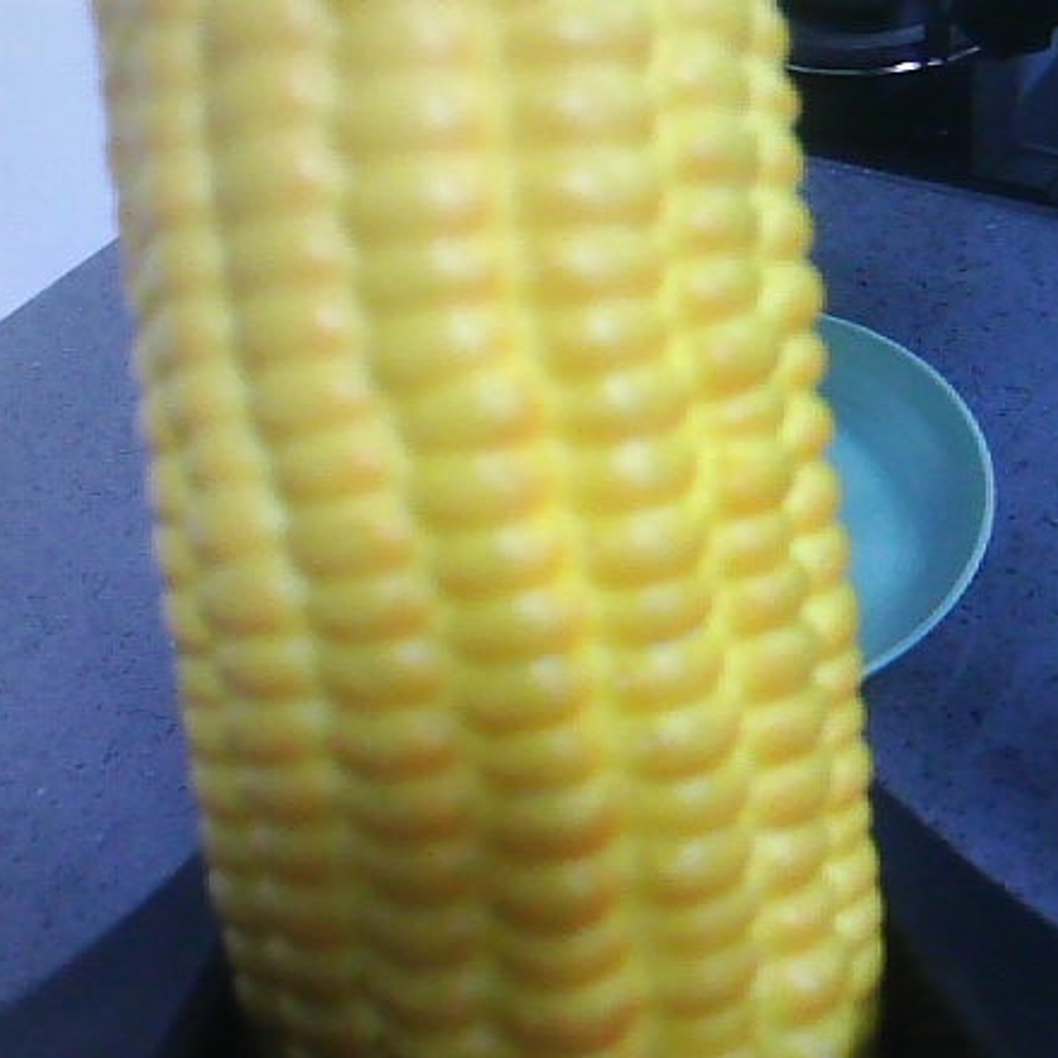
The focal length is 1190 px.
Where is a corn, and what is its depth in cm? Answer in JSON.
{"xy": [477, 294], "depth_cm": 7.0}
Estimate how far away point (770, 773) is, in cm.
7.9
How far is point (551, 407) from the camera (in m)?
0.072
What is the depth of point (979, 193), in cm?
53.6
